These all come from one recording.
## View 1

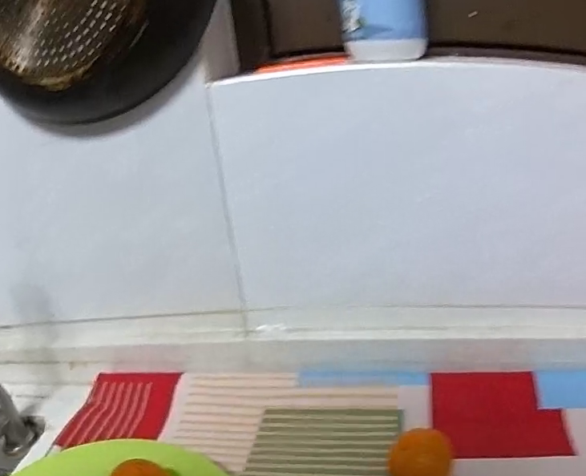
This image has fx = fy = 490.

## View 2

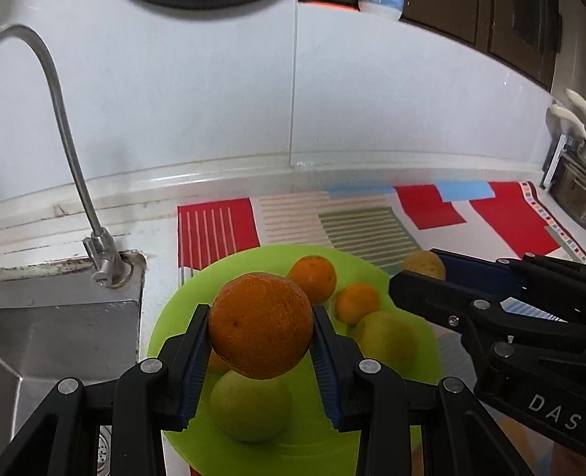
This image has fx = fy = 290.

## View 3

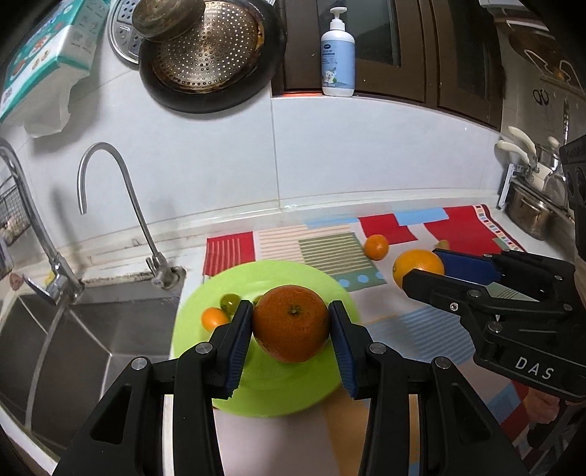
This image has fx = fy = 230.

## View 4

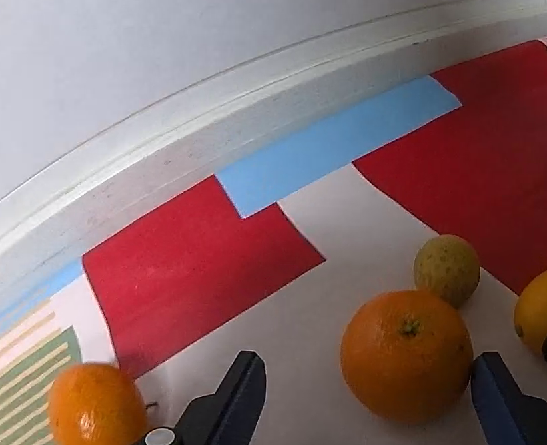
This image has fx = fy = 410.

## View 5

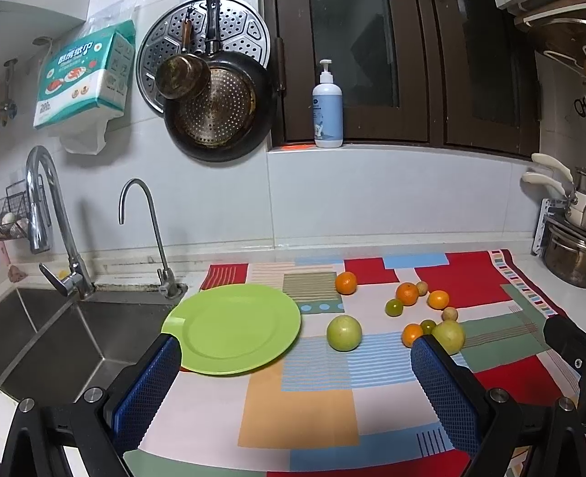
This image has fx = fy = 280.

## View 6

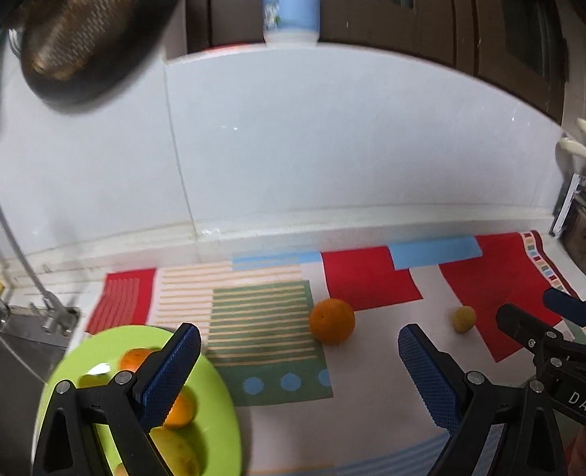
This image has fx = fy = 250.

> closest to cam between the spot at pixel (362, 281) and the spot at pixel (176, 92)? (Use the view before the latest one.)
spot at pixel (176, 92)
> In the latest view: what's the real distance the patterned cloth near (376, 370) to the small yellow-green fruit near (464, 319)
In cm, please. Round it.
11
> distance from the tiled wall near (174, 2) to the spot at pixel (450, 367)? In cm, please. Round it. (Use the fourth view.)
21
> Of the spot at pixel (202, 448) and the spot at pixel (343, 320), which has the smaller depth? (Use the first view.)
spot at pixel (202, 448)
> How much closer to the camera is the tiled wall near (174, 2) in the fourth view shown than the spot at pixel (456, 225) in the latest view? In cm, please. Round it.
12
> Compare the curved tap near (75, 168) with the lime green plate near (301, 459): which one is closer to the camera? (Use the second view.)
lime green plate
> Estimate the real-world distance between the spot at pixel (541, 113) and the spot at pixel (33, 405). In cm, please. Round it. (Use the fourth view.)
33
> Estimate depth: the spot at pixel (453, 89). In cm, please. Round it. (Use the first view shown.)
32
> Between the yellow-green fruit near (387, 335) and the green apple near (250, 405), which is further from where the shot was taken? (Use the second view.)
yellow-green fruit
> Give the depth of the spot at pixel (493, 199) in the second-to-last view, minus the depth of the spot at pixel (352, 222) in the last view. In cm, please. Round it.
26
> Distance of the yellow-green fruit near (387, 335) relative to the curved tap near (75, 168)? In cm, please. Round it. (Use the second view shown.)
27
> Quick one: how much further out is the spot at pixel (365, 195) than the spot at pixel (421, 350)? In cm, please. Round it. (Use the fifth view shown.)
47
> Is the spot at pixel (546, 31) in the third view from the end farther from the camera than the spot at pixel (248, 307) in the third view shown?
yes
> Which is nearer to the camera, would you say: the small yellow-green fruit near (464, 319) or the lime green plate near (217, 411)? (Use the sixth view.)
lime green plate
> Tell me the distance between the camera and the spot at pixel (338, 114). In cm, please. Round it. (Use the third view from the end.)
24
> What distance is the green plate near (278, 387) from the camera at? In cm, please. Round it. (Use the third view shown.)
19
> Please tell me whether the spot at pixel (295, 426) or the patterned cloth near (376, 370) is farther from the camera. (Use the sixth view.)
patterned cloth near (376, 370)
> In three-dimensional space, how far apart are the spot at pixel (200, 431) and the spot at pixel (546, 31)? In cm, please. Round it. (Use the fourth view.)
41
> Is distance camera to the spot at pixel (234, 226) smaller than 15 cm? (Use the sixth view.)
no
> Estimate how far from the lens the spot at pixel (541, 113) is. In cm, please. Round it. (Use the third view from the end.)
22
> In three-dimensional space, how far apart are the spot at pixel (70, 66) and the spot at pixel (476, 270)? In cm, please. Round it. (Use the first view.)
33
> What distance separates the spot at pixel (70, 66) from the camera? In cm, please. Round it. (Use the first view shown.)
32
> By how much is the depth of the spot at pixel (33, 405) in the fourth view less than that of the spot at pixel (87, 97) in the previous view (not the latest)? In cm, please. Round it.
21
